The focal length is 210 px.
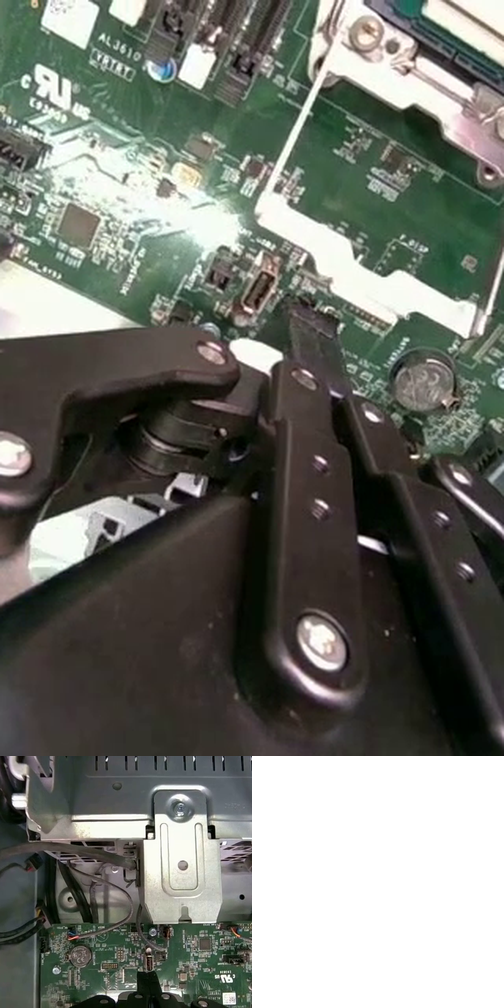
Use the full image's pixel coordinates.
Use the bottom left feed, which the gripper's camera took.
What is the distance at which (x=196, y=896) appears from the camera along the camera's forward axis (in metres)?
0.128

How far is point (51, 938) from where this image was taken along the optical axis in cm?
20.0

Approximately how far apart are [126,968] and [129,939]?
0.028 meters

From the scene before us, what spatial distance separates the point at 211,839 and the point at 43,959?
181mm

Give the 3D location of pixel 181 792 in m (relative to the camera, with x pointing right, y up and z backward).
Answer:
(0.035, 0.057, -0.133)

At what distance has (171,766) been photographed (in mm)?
135

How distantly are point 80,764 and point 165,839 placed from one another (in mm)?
72

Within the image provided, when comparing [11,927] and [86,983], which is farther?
[86,983]

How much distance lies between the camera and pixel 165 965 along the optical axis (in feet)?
0.669

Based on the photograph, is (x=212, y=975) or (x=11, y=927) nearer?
(x=11, y=927)

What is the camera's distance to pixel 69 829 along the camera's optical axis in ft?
0.427

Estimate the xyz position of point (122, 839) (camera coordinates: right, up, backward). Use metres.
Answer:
(-0.002, 0.027, -0.133)

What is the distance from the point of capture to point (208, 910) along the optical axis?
0.420ft

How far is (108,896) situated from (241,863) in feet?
0.488

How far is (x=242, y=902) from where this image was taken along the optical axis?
8.87 inches

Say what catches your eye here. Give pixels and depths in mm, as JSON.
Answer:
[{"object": "green motherboard", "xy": [113, 966], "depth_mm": 201}, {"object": "grey sheet-metal drive cage", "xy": [180, 850], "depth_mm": 130}]

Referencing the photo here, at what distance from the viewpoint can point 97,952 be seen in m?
0.201

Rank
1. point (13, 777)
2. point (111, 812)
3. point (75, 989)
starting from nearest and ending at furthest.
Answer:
point (13, 777) → point (111, 812) → point (75, 989)
